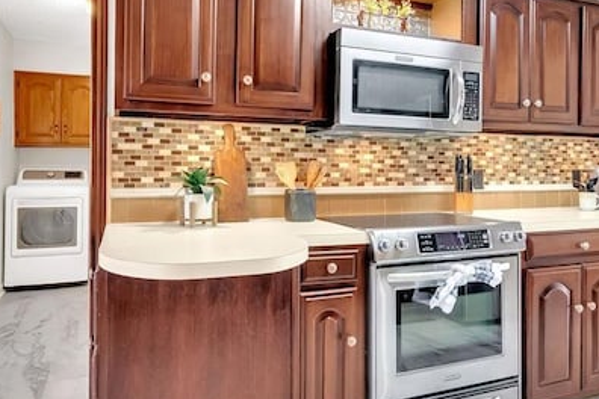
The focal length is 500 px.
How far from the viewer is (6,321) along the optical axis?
150 inches

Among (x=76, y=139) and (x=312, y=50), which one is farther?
(x=76, y=139)

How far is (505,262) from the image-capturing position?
86.9 inches

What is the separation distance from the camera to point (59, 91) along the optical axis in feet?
17.0

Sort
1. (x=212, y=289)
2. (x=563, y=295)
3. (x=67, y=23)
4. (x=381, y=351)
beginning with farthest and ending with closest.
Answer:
(x=67, y=23)
(x=563, y=295)
(x=381, y=351)
(x=212, y=289)

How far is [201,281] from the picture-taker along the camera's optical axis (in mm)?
1539

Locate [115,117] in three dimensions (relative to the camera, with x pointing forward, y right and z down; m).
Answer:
(2.20, -0.81, -0.36)

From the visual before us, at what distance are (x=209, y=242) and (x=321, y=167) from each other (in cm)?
93

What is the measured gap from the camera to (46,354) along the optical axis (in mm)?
3151

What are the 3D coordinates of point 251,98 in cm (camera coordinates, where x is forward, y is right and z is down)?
(214, -20, -43)

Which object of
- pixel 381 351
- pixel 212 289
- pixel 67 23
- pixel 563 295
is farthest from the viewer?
pixel 67 23

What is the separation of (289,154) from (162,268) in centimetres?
132

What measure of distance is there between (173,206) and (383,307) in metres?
1.04

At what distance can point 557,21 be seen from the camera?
2739 mm

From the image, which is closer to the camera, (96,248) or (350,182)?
(96,248)

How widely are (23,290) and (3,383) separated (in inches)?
88.9

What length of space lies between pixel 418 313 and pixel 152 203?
125 cm

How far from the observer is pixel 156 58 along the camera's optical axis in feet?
6.57

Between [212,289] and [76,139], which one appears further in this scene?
[76,139]

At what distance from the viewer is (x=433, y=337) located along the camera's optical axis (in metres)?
2.09

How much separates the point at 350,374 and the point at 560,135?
2062 millimetres

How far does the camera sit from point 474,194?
287 centimetres

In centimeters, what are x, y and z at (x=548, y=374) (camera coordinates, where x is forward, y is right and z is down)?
(236, 117, 82)
